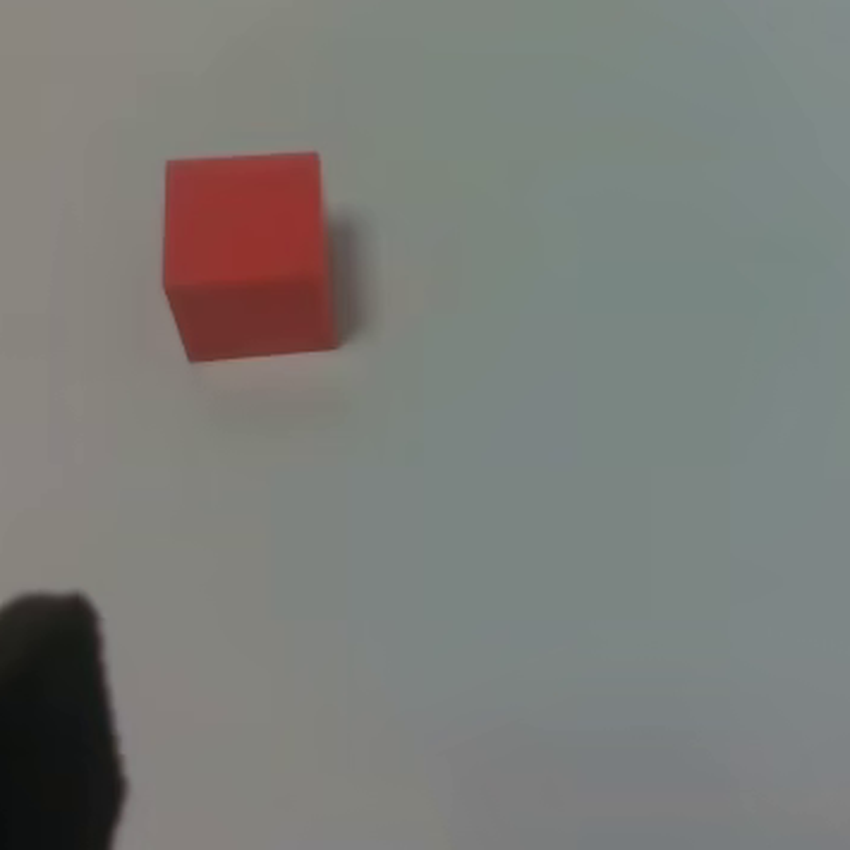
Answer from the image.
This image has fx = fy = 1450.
1. What is the projected distance from the fingertips to the red block along the approach direction?
About 0.253 m
2. Looking at the gripper, is the red block off to its left or its right?
Left
